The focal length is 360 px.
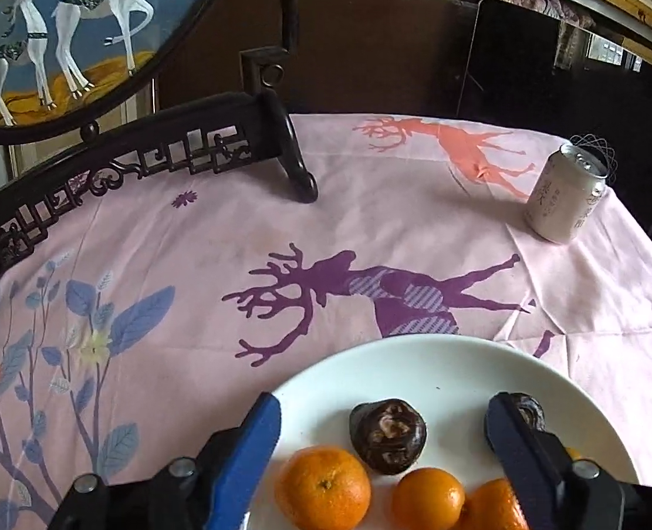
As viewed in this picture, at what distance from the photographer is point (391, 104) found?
94.2 centimetres

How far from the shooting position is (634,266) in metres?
0.286

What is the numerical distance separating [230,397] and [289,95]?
0.916m

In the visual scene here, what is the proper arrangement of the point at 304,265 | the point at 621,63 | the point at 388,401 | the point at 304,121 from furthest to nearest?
1. the point at 621,63
2. the point at 304,121
3. the point at 304,265
4. the point at 388,401

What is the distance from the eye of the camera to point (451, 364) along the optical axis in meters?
0.203

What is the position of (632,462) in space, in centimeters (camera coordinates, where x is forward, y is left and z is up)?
(13.5, -18.4, -11.8)

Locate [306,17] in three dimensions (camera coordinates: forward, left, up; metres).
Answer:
(0.791, 0.080, 0.652)

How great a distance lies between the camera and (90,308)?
252mm

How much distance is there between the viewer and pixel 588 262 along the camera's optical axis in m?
0.290

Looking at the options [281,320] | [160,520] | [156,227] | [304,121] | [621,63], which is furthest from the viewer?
[621,63]

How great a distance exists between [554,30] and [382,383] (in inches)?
40.48

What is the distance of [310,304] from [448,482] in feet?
0.499

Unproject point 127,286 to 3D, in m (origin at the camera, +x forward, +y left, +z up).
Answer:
(0.267, 0.166, -0.013)

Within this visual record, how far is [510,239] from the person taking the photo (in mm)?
310

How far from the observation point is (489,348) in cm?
19.8

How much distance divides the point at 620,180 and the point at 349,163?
3.749 ft

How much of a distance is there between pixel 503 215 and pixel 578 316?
134 mm

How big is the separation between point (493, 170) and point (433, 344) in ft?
0.951

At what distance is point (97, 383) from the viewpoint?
211mm

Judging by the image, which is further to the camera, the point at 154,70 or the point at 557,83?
the point at 557,83

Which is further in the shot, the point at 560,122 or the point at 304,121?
the point at 560,122

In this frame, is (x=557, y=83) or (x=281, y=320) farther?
(x=557, y=83)

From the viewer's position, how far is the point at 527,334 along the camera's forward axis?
0.769 feet
